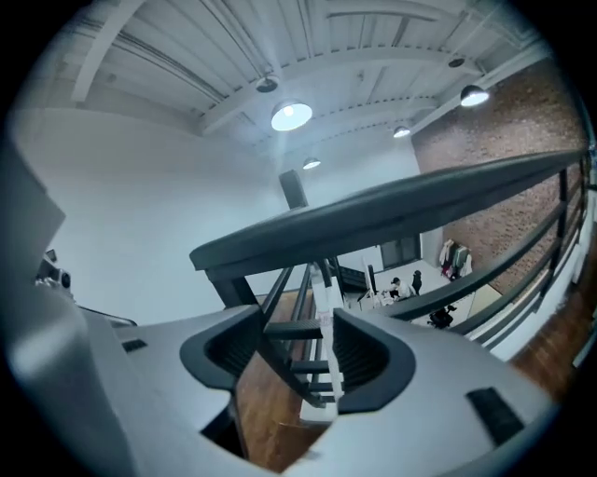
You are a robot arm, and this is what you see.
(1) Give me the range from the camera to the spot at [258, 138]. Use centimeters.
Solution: 328
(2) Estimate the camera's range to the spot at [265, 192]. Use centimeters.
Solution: 391
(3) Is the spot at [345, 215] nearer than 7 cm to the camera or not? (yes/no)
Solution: no
